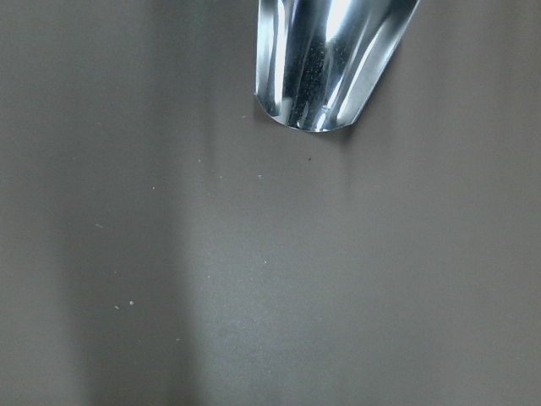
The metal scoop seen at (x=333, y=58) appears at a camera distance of 252 mm.
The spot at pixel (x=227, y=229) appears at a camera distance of 285 mm.
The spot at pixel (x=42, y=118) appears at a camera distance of 266 mm.
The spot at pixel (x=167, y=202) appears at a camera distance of 280 mm.
